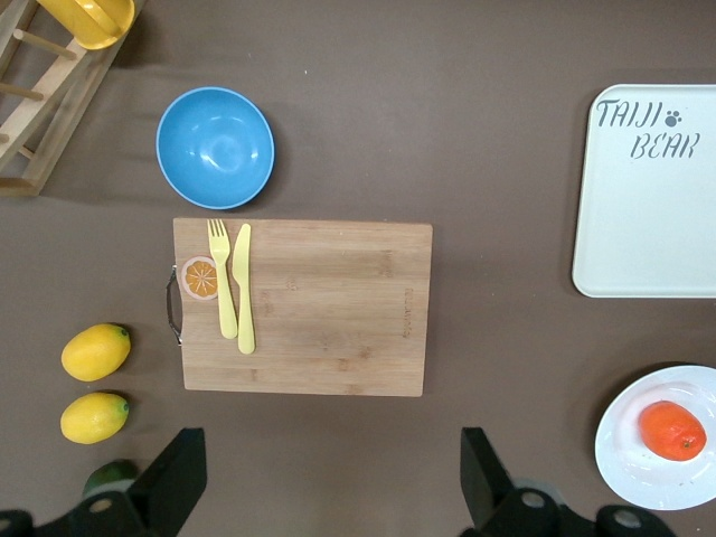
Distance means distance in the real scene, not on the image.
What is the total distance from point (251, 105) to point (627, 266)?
1.674ft

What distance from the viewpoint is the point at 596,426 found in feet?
2.02

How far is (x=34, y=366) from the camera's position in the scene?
0.60 m

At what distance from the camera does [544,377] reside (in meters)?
0.60

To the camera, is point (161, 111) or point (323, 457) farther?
point (323, 457)

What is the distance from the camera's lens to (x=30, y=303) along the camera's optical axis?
0.58 meters

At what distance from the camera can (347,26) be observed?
0.51 m

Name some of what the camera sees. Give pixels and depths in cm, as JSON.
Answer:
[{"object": "plate", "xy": [632, 453], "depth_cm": 61.6}, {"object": "orange", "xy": [672, 431], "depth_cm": 56.1}]

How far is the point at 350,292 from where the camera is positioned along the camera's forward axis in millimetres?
565

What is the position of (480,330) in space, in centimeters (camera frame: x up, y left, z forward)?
(-7.7, -16.1, 58.7)

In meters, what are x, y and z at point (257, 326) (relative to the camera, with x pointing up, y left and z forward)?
(-0.070, 0.138, 0.576)

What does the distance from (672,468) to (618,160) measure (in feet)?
1.47

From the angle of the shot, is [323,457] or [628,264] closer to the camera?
[628,264]

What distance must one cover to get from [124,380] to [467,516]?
1.763 ft

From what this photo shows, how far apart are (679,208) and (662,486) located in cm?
39.9

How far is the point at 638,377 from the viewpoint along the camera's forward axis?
601 mm

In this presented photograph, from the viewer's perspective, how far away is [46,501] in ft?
2.12

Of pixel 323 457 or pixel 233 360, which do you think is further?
pixel 323 457
